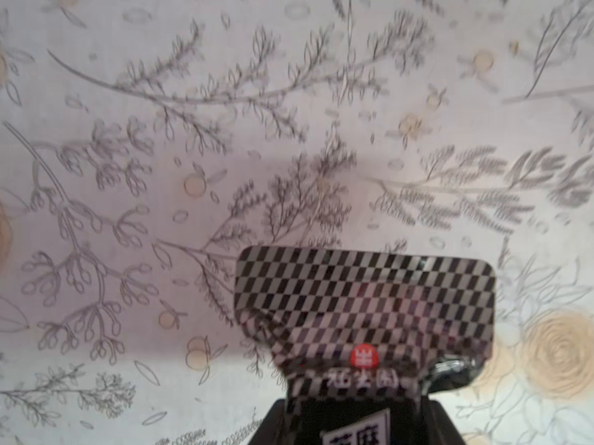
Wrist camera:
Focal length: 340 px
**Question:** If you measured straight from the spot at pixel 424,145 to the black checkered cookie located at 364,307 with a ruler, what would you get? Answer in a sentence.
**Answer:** In the real scene, the spot at pixel 424,145 and the black checkered cookie located at 364,307 are separated by 7.8 cm, point to point.

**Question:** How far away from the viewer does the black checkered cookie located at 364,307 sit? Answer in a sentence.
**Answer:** The z-distance from the camera to the black checkered cookie located at 364,307 is 8.6 cm.

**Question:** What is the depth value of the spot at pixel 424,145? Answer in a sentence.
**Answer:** By my estimate, the spot at pixel 424,145 is 13.4 cm from the camera.

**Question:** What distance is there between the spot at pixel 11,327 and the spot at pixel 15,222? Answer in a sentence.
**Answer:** A straight line from the spot at pixel 11,327 to the spot at pixel 15,222 would be 4.0 cm long.

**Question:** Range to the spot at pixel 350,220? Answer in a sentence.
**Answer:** By my estimate, the spot at pixel 350,220 is 14.0 cm from the camera.

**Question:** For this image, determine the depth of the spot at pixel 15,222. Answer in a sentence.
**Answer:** The camera's distance to the spot at pixel 15,222 comes out to 15.9 cm.

